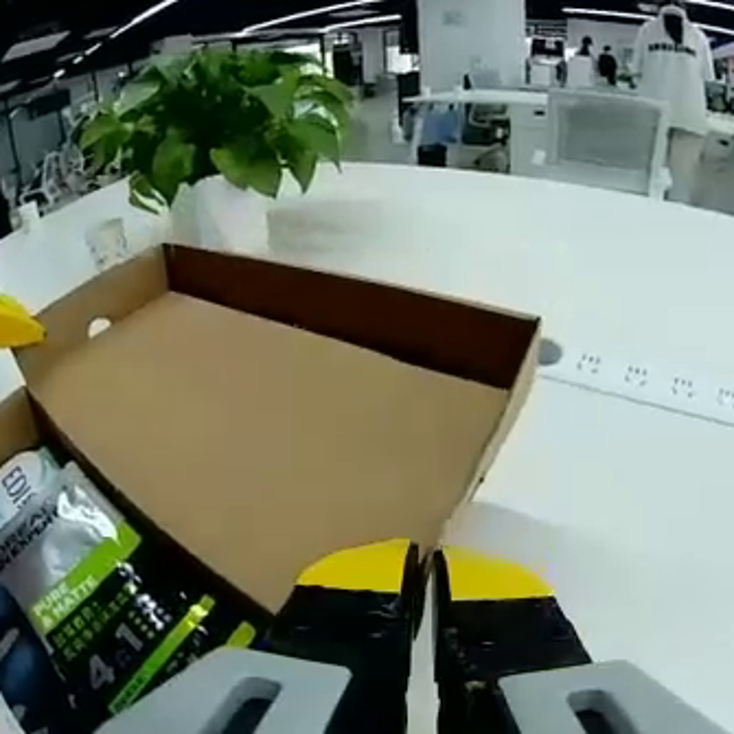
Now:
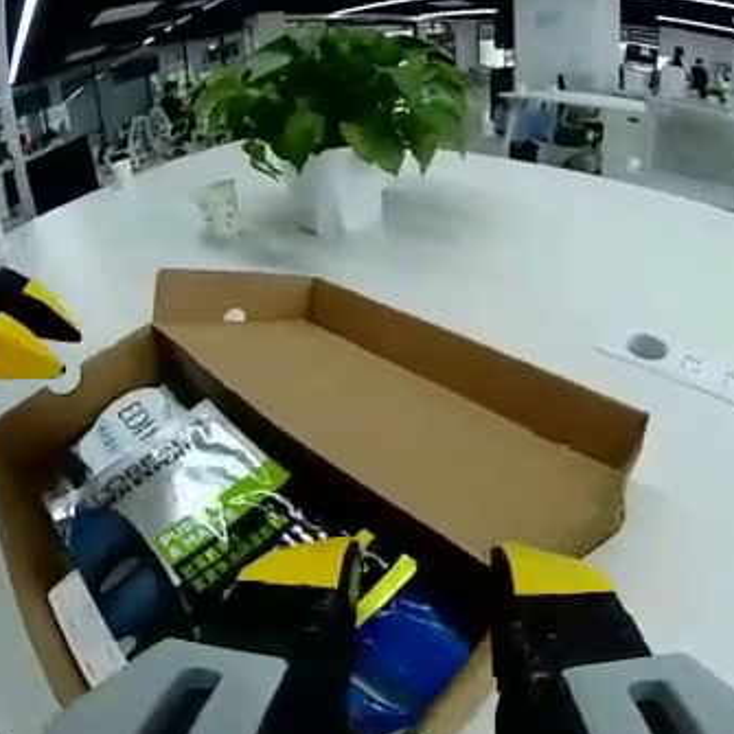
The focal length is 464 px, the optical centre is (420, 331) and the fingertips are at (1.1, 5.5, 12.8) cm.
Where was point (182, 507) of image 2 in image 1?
[51, 576]
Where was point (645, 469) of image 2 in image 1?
[536, 489]
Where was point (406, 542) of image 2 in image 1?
[238, 607]
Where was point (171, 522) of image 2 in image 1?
[43, 592]
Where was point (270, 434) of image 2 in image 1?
[118, 498]
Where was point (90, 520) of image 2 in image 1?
out of view
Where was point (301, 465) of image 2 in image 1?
[146, 529]
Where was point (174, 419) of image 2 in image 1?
[47, 483]
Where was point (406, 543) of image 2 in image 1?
[239, 608]
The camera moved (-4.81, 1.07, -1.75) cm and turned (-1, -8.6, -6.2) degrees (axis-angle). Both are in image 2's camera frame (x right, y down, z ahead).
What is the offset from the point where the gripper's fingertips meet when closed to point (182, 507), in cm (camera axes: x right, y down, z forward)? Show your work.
In image 1: (51, 576)
Lens distortion: too large to triangulate
Depth ≈ 18.4 cm
Right of the camera ≈ -11.0 cm
Down from the camera ≈ 8.2 cm
Offset = (right, down, depth) - fingertips = (-11.0, 8.2, 18.4) - (1.1, 5.5, 12.8) = (-12.1, 2.7, 5.6) cm
If I closed now, would that point be between the fingertips? no
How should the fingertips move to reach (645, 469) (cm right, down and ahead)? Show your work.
In image 1: (536, 489)
Lens distortion: too large to triangulate
Depth ≈ 27.4 cm
Right of the camera ≈ 15.0 cm
Down from the camera ≈ 9.2 cm
Offset = (right, down, depth) - fingertips = (15.0, 9.2, 27.4) - (1.1, 5.5, 12.8) = (13.9, 3.7, 14.6) cm
If I closed now, would that point be between the fingertips? no
